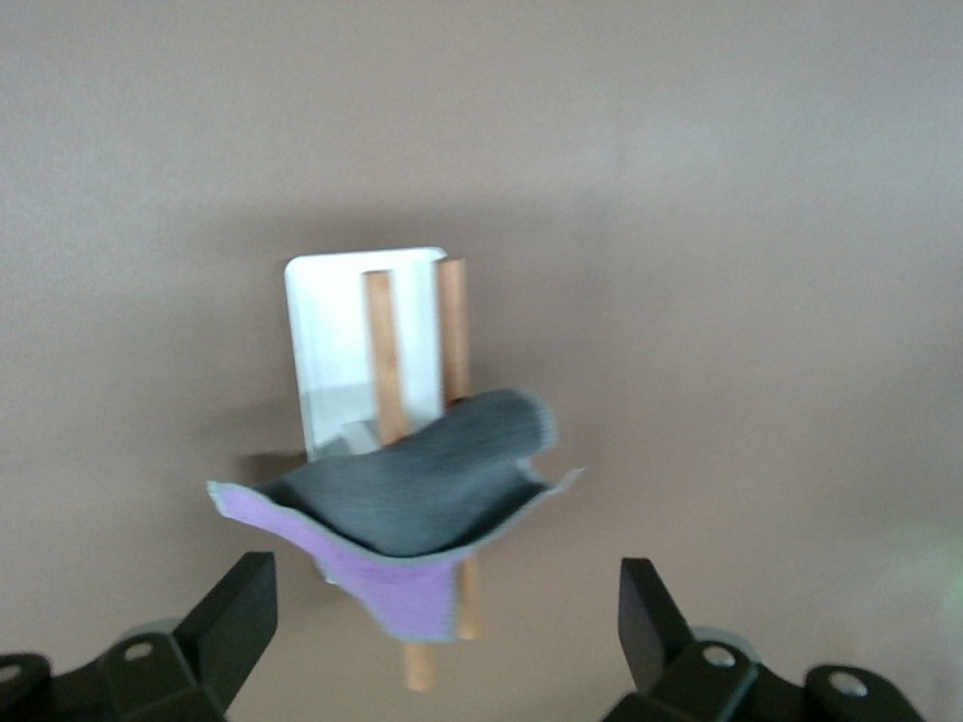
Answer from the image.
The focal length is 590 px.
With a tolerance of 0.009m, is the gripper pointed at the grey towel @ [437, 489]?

Nope.

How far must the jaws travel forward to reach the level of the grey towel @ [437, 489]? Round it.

13cm.

